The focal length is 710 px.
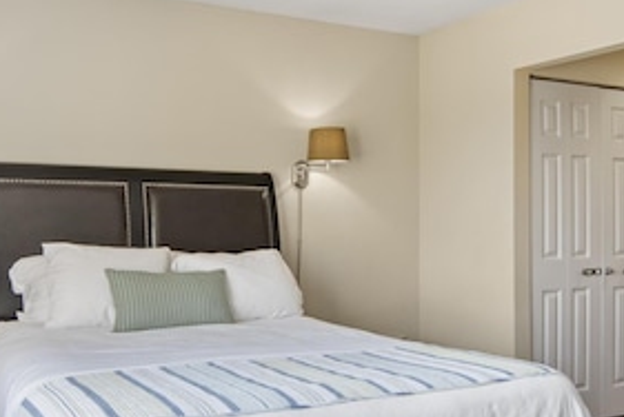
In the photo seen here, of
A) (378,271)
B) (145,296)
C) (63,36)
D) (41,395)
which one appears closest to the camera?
(41,395)

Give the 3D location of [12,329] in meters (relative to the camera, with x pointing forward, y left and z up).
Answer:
(3.04, 1.33, -0.54)

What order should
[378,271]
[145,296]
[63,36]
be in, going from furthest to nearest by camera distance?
1. [378,271]
2. [63,36]
3. [145,296]

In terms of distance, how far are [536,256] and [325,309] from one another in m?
1.31

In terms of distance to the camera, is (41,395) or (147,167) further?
(147,167)

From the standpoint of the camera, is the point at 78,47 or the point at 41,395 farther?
the point at 78,47

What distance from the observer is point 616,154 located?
4744 millimetres

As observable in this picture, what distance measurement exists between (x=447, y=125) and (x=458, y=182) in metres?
0.40

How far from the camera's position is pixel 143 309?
9.96 feet

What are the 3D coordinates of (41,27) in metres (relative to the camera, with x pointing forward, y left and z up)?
(3.65, 1.43, 0.95)

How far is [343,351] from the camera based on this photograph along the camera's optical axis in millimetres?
2531

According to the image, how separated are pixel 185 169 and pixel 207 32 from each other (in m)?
0.83

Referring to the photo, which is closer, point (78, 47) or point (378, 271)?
point (78, 47)

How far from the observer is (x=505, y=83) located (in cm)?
435

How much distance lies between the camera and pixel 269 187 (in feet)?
13.9

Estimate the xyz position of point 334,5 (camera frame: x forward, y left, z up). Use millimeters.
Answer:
(4249, -116, 1197)

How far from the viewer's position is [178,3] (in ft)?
13.3

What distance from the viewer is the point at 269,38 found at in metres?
4.36

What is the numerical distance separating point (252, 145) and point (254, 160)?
0.09 metres

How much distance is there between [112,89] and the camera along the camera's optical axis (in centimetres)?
383

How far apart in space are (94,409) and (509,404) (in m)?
1.15

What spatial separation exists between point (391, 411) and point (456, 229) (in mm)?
2908

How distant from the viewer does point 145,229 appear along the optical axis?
3.77m
